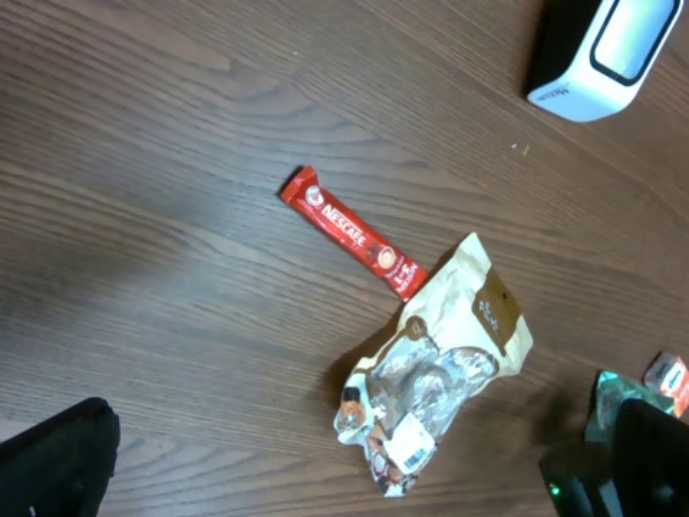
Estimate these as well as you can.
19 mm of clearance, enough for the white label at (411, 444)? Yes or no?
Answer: No
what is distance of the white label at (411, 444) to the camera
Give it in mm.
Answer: Approx. 419 mm
